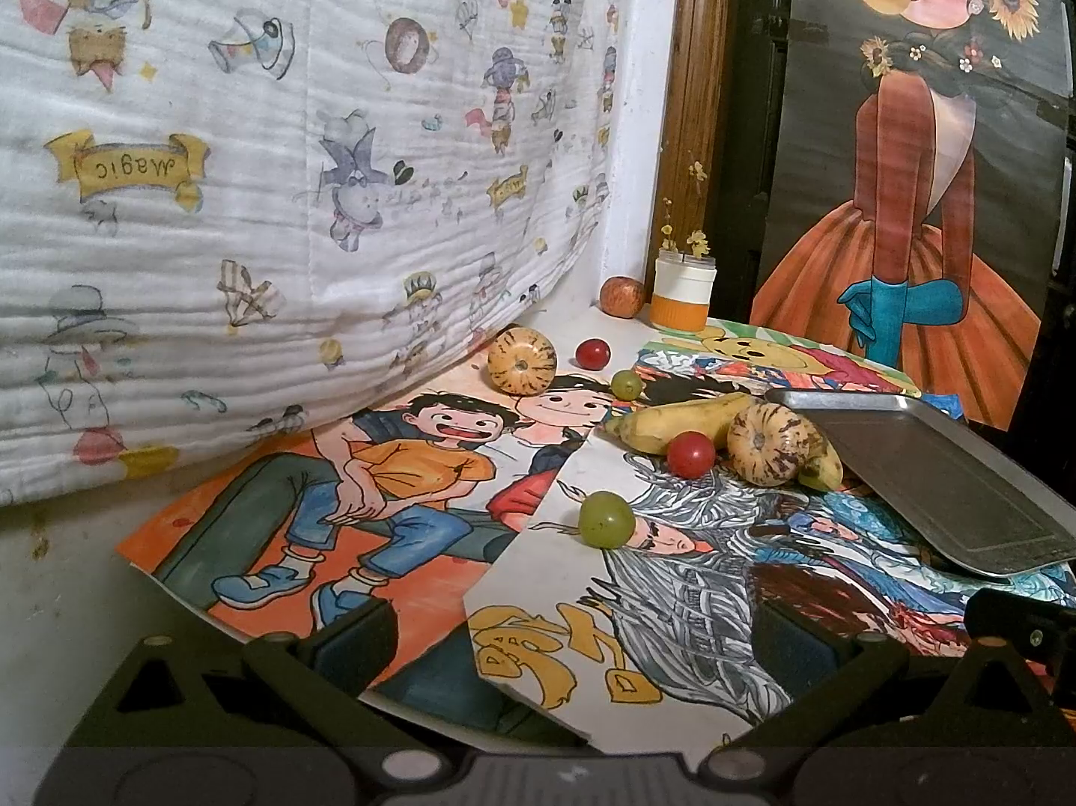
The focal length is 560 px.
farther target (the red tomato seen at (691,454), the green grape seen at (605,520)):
red tomato
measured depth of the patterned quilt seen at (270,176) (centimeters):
19
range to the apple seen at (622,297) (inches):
29
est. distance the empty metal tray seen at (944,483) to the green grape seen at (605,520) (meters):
0.30
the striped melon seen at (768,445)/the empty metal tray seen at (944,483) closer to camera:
striped melon
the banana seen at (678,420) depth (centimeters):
34
